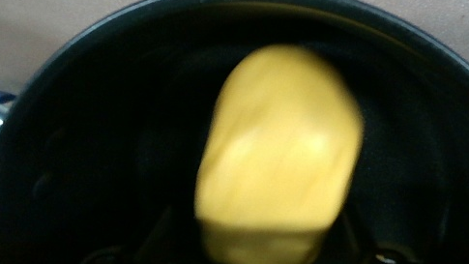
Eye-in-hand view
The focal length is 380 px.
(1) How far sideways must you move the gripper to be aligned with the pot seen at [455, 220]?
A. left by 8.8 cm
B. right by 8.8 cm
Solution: B.
